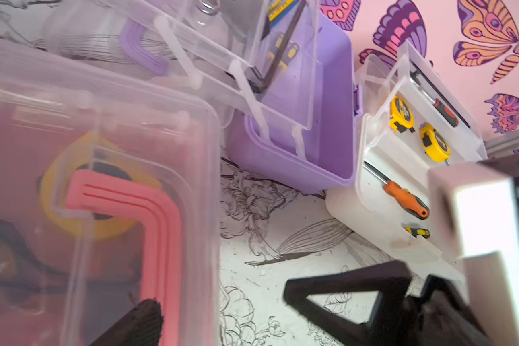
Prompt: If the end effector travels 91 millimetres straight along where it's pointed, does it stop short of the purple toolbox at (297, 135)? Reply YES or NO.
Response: YES

